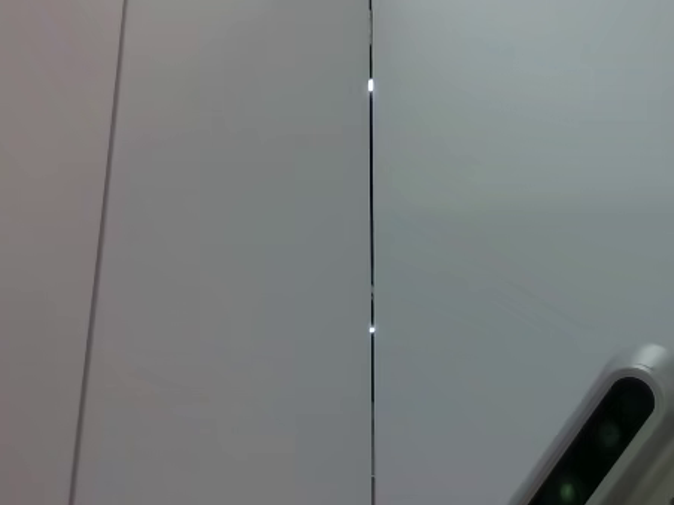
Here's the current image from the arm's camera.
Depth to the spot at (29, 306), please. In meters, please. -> About 0.528 m.
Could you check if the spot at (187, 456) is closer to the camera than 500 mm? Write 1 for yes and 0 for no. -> 0
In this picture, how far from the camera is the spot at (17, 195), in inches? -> About 21.0 in.
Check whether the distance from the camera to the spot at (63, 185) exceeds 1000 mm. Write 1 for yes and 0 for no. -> 0
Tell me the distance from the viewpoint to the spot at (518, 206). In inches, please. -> About 35.9 in.
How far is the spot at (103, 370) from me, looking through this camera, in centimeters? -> About 57.6 cm.
